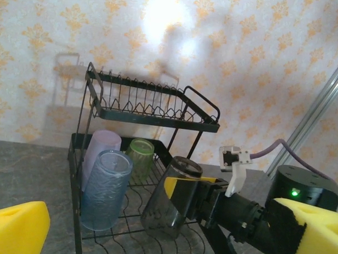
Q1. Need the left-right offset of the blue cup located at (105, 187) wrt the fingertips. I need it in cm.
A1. 9.0 left

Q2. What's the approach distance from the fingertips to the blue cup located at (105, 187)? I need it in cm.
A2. 21.4

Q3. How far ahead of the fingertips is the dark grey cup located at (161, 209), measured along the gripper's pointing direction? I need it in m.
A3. 0.217

